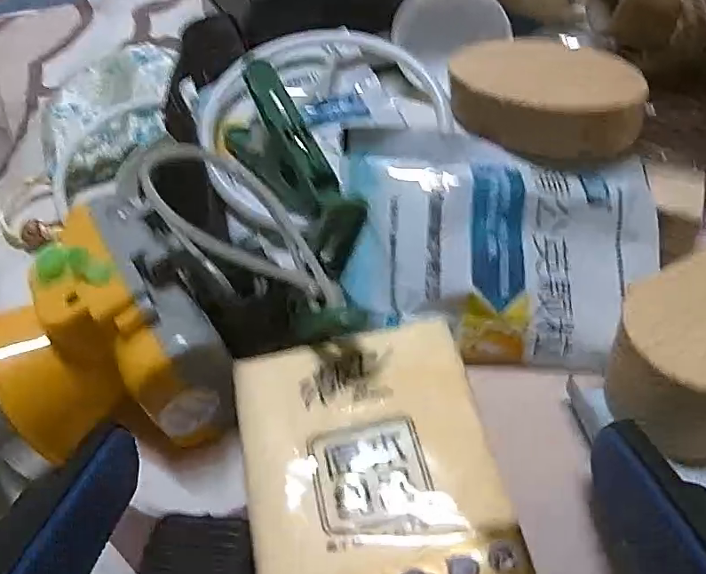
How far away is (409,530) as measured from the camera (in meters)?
0.096

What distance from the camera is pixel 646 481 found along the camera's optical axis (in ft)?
0.276

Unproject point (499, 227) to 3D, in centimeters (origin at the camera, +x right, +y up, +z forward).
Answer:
(3.9, 1.6, 14.1)

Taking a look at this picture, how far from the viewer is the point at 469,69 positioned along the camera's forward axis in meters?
0.160

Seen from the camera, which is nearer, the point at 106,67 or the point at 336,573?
the point at 336,573

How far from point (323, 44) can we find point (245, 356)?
116mm

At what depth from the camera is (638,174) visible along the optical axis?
0.494ft

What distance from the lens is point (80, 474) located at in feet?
0.291

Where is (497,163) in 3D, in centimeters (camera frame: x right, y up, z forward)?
(4.1, 3.5, 14.7)

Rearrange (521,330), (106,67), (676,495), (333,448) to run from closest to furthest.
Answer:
1. (676,495)
2. (333,448)
3. (521,330)
4. (106,67)

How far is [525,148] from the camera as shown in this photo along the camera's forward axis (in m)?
0.149

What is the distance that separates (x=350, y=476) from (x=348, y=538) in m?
0.013

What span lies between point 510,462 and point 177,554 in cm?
7.9

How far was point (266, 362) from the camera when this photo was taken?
0.126 meters

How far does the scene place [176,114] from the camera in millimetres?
165

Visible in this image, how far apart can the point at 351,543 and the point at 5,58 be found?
39.6 cm

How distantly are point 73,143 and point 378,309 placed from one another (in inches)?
6.63

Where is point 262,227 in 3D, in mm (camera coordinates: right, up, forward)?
(-24, 16, 141)

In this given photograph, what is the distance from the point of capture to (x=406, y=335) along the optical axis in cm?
12.6

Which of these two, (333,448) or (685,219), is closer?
(333,448)

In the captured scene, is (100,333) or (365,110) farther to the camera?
(365,110)

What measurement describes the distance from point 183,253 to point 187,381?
1.20 inches

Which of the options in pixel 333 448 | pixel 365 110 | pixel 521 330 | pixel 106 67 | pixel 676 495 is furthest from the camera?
pixel 106 67
